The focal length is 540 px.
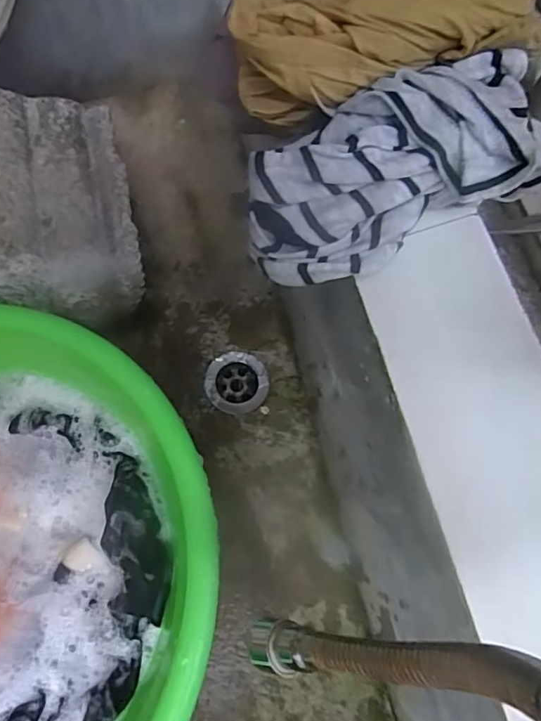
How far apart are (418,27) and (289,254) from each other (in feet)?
0.42

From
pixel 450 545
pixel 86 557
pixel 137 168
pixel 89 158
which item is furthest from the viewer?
pixel 137 168

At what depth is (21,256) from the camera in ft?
1.32

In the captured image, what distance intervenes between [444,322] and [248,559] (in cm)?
29.5

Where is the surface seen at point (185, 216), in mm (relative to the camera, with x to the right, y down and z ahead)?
(-94, -160, 577)

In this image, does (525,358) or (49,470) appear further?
(49,470)

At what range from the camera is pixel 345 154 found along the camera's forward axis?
0.27 metres

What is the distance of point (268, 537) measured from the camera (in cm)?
49.2

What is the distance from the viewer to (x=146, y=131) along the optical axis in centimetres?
60.8

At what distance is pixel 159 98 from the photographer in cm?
61.2

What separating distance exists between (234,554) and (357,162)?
355mm

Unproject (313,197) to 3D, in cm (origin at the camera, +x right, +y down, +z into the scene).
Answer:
(2.2, -8.6, 27.7)

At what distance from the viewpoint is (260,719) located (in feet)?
1.46

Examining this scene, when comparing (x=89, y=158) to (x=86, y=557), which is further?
(x=89, y=158)

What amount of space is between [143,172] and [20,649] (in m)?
0.47

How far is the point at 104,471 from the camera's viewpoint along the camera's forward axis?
1.416 ft

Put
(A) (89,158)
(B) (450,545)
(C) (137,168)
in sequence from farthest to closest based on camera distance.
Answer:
(C) (137,168), (A) (89,158), (B) (450,545)

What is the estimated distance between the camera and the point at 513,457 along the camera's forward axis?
0.27 meters

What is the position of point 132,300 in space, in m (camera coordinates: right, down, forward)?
(-0.136, -0.060, 0.513)

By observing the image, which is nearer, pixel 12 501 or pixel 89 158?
pixel 12 501

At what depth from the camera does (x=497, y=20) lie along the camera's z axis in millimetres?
263

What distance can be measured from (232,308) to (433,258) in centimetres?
28.4

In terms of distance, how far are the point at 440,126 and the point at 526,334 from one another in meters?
0.11
